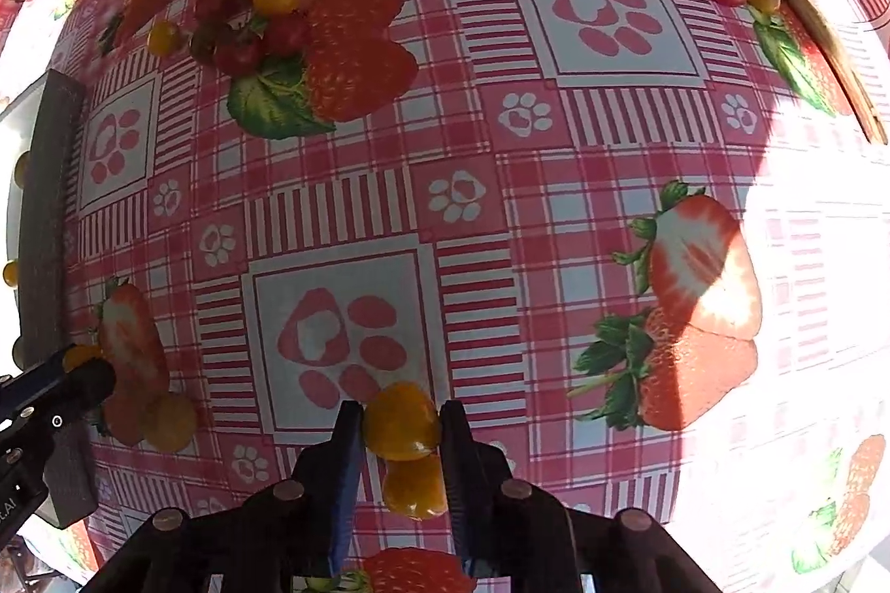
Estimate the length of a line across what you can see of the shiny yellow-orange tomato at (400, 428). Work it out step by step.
Actual span ≈ 2.3 cm
Edge pixels: (391, 384), (407, 460)
Span in pixels = √((407 − 391)² + (460 − 384)²) = 78 px
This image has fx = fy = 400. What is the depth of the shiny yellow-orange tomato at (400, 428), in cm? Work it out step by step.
Depth = focal length × actual span / span in pixels = 400 × 2.3 / 78 = 11.8 cm
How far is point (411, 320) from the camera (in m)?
0.138
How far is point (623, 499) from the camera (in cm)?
12.3
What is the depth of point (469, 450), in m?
0.092
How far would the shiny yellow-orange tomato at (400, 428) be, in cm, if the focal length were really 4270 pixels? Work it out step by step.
Depth = focal length × actual span / span in pixels = 4270 × 2.3 / 78 = 125.9 cm
